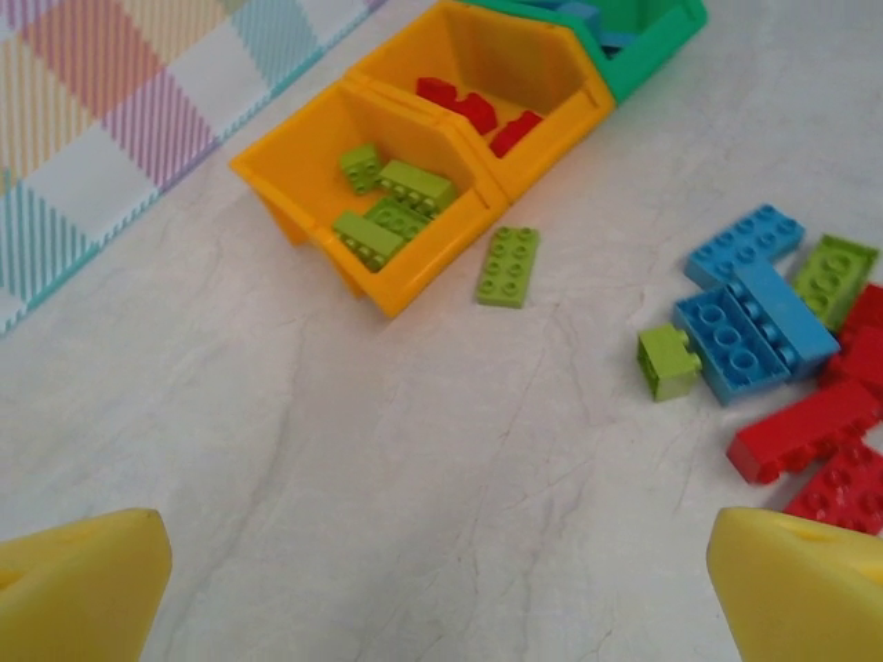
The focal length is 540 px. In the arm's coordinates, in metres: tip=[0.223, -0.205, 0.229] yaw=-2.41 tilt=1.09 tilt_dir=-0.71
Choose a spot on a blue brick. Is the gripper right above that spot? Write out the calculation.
Blue brick: at (765, 235)
Going straight down, the gripper lands at: (547, 650)
Offset right in the image: about 0.162 m
Offset up in the image: about 0.211 m
Image right, in the arm's axes = (cos(yaw), sin(yaw)) = (cos(-2.41), sin(-2.41)) = (-0.744, -0.668)
Image up, in the arm's axes = (-sin(yaw), cos(yaw)) = (0.668, -0.744)
Move = offset right * image right + offset up * image up = 0.162 * (-0.744, -0.668) + 0.211 * (0.668, -0.744) = (0.020, -0.265) m
Target = tip + move = (0.223, -0.205) + (0.020, -0.265) = (0.243, -0.470) m
Length of the move = sqrt(0.020^2 + (-0.265)^2) = 0.266 m
Lined up (within 0.02 m)? 0.266 >= 0.02, so no
